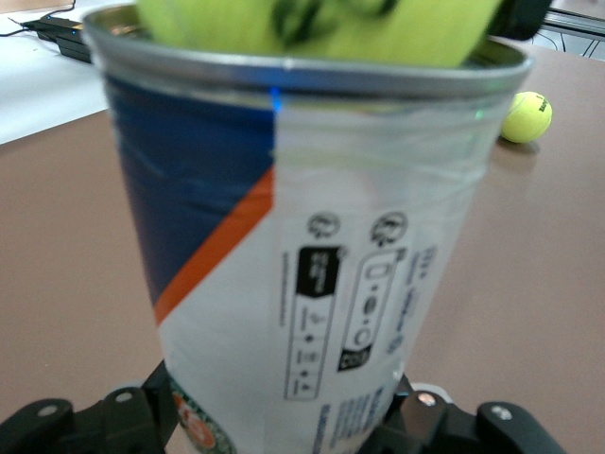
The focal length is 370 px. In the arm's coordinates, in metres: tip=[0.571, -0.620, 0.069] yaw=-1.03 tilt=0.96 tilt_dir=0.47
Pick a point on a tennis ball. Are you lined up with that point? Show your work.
Tennis ball: at (321, 28)
Where the gripper would land if lowered vertically: (277, 432)
Offset right in the image ≈ 0.002 m
Offset up in the image ≈ -0.016 m, after correcting for the viewing angle (in raw pixels, the point is above the landing spot)
Image right, in the arm's axes = (cos(yaw), sin(yaw)) = (cos(-1.03), sin(-1.03)) = (0.515, -0.857)
Image up, in the arm's axes = (-sin(yaw), cos(yaw)) = (0.857, 0.515)
Move = offset right * image right + offset up * image up = 0.002 * (0.515, -0.857) + (-0.016) * (0.857, 0.515) = (-0.013, -0.010) m
New position = tip + move = (0.571, -0.620) + (-0.013, -0.010) = (0.558, -0.630) m
Distance to move = sqrt((-0.013)^2 + (-0.010)^2) = 0.016 m
Lined up (within 0.02 m)? 0.016 < 0.02, so yes
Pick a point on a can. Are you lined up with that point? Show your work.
Can: at (302, 256)
Where the gripper would land if lowered vertically: (277, 432)
Offset right in the image ≈ 0.001 m
Offset up in the image ≈ -0.039 m, after correcting for the viewing angle (in raw pixels, the point is above the landing spot)
Image right, in the arm's axes = (cos(yaw), sin(yaw)) = (cos(-1.03), sin(-1.03)) = (0.515, -0.857)
Image up, in the arm's axes = (-sin(yaw), cos(yaw)) = (0.857, 0.515)
Move = offset right * image right + offset up * image up = 0.001 * (0.515, -0.857) + (-0.039) * (0.857, 0.515) = (-0.033, -0.021) m
New position = tip + move = (0.571, -0.620) + (-0.033, -0.021) = (0.538, -0.641) m
Distance to move = sqrt((-0.033)^2 + (-0.021)^2) = 0.039 m
Lined up (within 0.02 m)? 0.039 >= 0.02, so no
